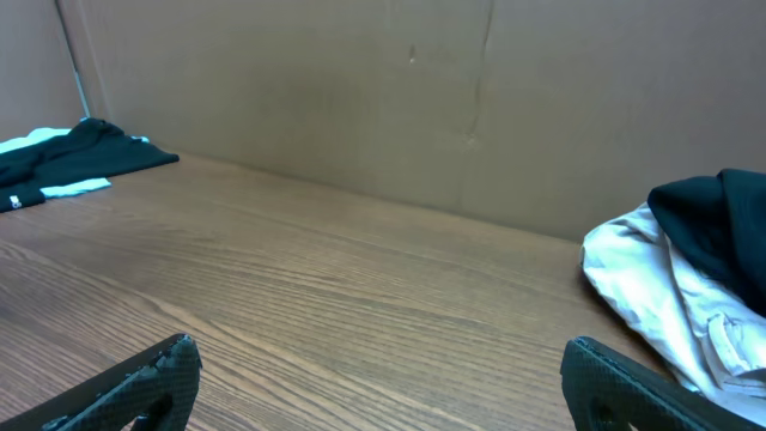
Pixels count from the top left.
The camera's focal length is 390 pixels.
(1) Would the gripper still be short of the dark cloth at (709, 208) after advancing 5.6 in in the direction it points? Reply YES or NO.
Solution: YES
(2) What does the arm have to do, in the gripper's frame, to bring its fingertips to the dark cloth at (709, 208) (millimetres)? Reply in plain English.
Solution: The fingertips will meet the dark cloth at (709, 208) after a gripper-frame move of 310 mm right, 75 mm down and 263 mm forward.
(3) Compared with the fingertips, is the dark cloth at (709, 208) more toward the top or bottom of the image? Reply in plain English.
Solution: The dark cloth at (709, 208) is closer to the top edge than the fingertips.
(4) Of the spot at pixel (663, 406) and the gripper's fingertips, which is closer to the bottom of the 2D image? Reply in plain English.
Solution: The spot at pixel (663, 406) is nearer the bottom of the 2D image than the gripper's fingertips.
